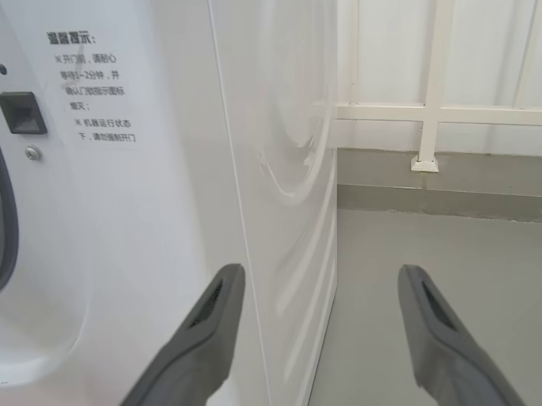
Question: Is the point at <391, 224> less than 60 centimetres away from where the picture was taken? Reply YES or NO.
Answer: NO

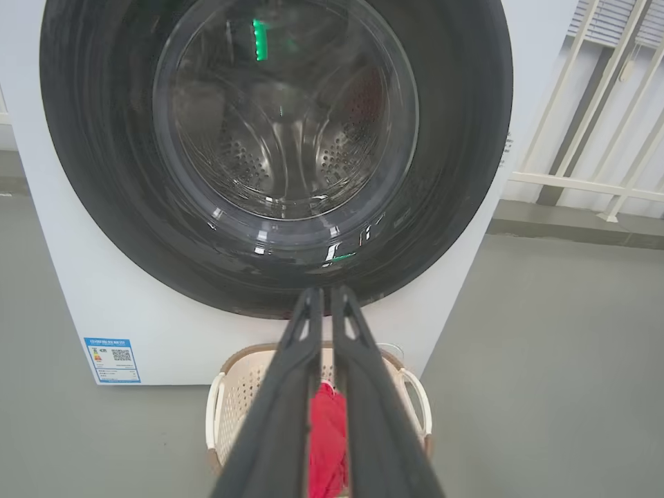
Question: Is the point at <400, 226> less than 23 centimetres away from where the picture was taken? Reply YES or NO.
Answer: NO

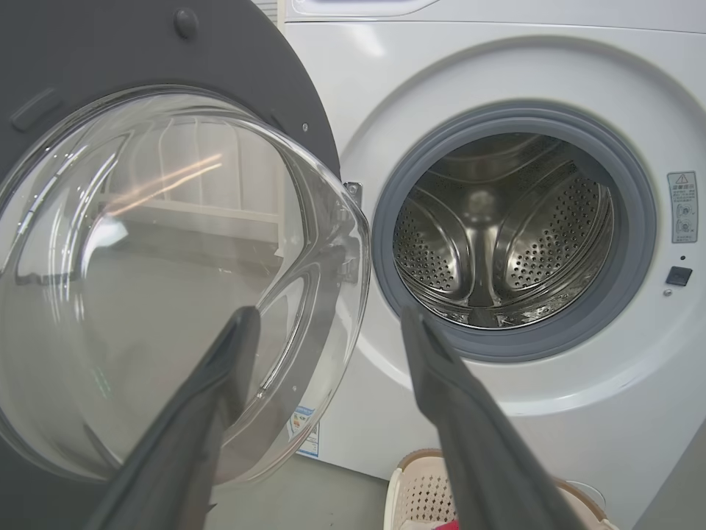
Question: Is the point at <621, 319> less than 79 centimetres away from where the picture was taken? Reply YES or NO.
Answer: YES

